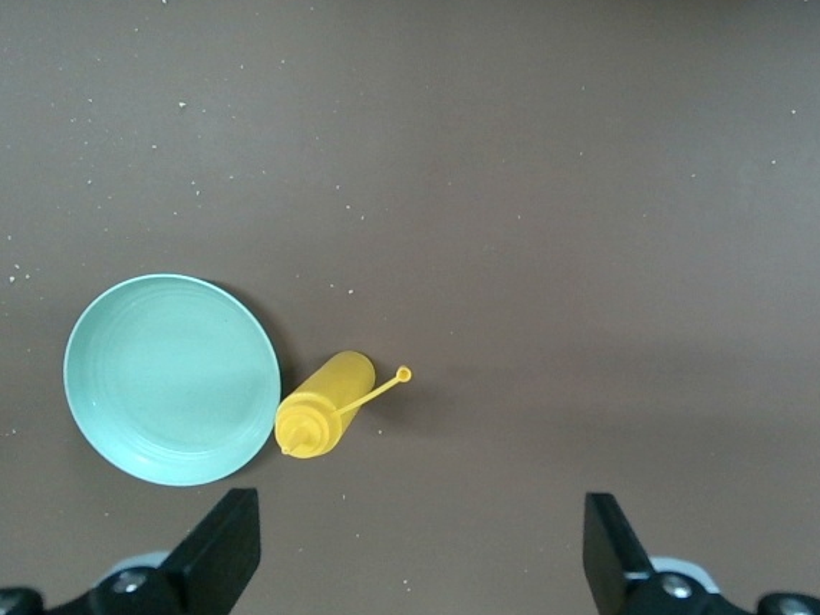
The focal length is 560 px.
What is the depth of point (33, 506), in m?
0.546
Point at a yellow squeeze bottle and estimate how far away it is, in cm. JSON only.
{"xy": [313, 415], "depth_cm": 37.8}
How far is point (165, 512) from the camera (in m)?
0.546
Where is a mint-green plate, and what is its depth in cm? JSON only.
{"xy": [170, 365], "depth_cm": 52.1}
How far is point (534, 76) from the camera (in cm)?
48.8
